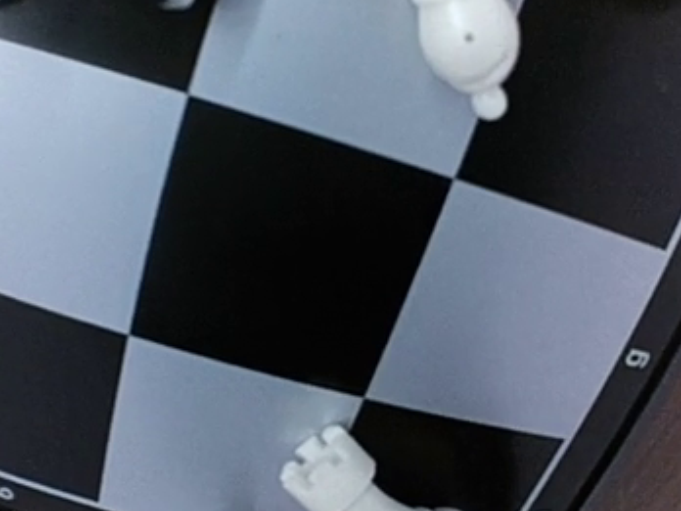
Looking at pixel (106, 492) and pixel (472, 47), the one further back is pixel (106, 492).
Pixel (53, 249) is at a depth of 76 millimetres.
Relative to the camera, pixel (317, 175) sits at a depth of 74 millimetres.
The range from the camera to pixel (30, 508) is 93 millimetres.
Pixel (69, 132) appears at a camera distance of 70 millimetres.
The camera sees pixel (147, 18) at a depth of 66 millimetres.
